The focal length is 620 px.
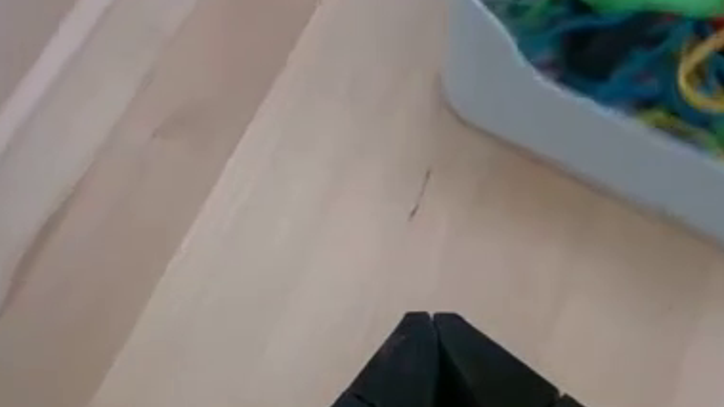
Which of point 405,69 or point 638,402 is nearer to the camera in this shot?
point 638,402

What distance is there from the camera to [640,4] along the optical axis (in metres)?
0.218

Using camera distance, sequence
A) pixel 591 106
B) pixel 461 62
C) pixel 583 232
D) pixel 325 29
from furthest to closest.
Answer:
pixel 325 29, pixel 583 232, pixel 461 62, pixel 591 106

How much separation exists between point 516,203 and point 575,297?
4.2 cm

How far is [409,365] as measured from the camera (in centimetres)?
8.2

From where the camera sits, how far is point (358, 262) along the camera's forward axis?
232mm

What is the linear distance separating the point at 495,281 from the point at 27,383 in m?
0.174

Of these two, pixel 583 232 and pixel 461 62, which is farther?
pixel 583 232

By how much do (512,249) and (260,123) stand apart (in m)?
0.110

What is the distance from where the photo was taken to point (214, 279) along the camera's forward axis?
0.229 m

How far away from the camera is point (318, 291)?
0.229 m

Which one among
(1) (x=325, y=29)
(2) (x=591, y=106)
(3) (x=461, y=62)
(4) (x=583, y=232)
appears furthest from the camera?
(1) (x=325, y=29)

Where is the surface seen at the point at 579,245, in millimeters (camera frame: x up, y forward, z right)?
(-16, 236, 83)

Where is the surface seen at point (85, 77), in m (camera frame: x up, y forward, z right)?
(0.051, 0.253, -0.113)

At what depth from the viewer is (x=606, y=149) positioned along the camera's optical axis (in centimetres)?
21.1

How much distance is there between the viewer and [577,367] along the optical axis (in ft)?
0.729

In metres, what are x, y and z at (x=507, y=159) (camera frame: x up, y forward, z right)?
(0.017, 0.246, 0.057)

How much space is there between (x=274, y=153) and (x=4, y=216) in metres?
0.106

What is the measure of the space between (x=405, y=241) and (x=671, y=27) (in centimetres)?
12.7

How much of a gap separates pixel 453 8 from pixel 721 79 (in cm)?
11.4

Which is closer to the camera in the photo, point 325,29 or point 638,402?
point 638,402

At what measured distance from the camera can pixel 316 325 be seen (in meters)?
0.225

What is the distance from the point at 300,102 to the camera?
0.252 metres
